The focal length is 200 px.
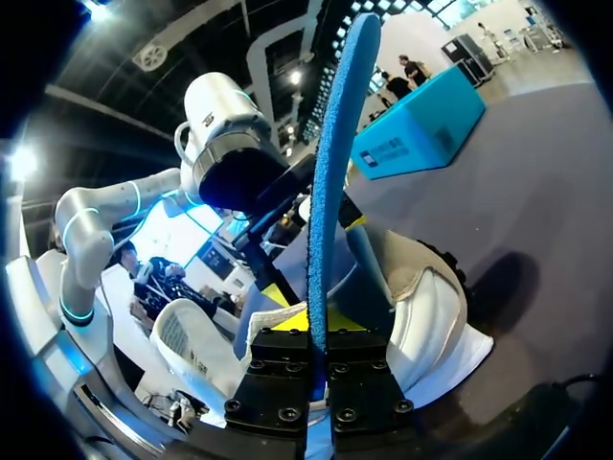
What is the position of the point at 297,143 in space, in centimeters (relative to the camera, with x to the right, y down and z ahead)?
(-82.1, -332.5, 669.7)

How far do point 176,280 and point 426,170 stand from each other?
5.451ft

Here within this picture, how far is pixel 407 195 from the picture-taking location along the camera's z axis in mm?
361

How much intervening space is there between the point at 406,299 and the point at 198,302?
1.53 m

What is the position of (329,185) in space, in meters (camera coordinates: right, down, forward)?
(0.003, -0.017, 0.067)

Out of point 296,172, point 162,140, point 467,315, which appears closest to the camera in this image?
point 467,315

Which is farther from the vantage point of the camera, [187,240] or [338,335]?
[187,240]

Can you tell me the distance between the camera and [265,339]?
7.8 centimetres

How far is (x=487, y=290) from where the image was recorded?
121mm

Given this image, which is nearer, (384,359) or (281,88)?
(384,359)

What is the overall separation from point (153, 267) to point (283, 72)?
22.437 ft

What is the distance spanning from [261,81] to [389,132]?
6659 mm

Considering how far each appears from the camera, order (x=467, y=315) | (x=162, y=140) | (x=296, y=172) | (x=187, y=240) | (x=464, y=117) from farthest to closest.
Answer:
(x=162, y=140)
(x=187, y=240)
(x=464, y=117)
(x=296, y=172)
(x=467, y=315)

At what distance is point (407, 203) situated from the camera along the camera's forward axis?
341 millimetres

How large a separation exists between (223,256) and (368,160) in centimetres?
462.2

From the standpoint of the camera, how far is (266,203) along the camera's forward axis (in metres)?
0.19

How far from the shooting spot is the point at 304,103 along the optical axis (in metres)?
6.26

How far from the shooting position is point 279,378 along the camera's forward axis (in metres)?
0.06

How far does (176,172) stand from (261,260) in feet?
1.89

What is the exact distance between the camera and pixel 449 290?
0.09m

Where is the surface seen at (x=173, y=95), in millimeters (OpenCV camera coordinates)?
(-3471, -3327, 2924)

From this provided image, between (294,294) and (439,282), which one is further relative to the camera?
(294,294)

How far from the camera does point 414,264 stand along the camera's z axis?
0.296 feet
